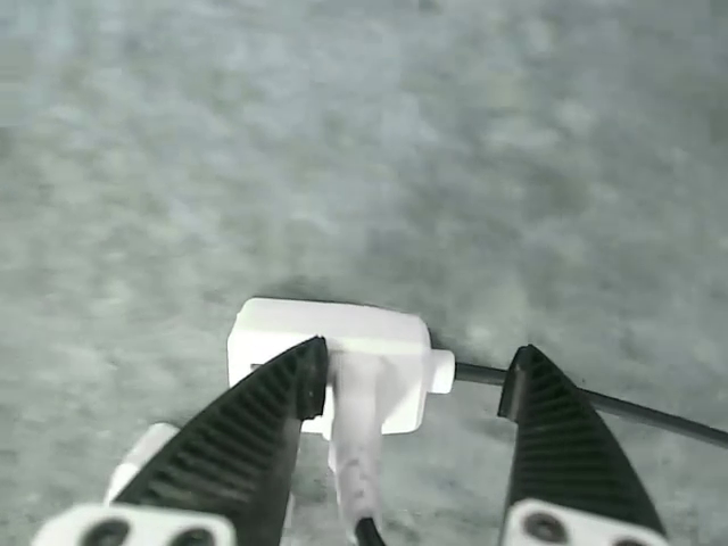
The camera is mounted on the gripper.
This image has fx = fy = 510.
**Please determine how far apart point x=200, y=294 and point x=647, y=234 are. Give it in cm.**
10.9

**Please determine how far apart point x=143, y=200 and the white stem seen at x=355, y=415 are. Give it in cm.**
6.9

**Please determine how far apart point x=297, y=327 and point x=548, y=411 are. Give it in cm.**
6.1

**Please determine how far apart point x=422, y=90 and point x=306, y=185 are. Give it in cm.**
3.3

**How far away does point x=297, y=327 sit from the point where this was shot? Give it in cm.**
12.7

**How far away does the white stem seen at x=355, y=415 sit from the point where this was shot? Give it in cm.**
11.3

